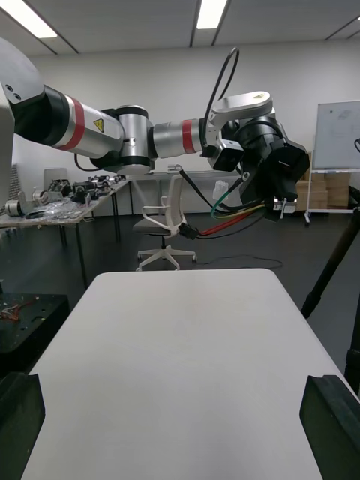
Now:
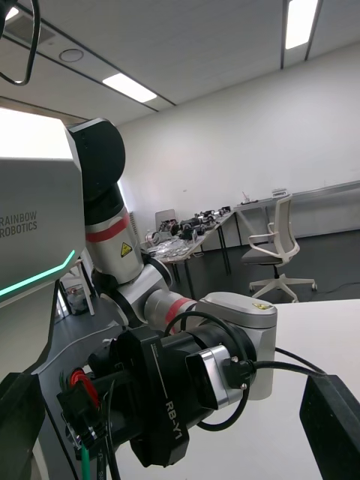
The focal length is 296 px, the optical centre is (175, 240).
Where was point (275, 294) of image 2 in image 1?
[160, 263]
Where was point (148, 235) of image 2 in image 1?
[36, 194]
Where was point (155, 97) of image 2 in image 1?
[55, 36]
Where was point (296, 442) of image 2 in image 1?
[175, 377]
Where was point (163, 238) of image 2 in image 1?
[52, 198]
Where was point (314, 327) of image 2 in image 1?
[195, 290]
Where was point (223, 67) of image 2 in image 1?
[134, 26]
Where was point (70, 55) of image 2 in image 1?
out of view
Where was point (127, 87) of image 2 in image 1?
[19, 12]
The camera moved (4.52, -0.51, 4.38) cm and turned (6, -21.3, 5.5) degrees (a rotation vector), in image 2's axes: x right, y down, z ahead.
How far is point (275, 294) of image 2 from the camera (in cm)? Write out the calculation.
Match in image 1: (160, 263)
Lens distortion: small
Corrected for the turn = (160, 263) rotated by (-6, 21.3, -5.5) degrees = (278, 293)
Parallax in x = 278 - 275 = 3 px, too small to triangulate
Estimated depth ~ 283.4 cm
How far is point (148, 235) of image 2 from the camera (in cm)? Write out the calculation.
Match in image 1: (36, 194)
Lens distortion: small
Corrected for the turn = (36, 194) rotated by (-6, 21.3, -5.5) degrees = (154, 236)
Parallax in x = 154 - 148 = 6 px, too small to triangulate
Estimated depth ~ 309.0 cm
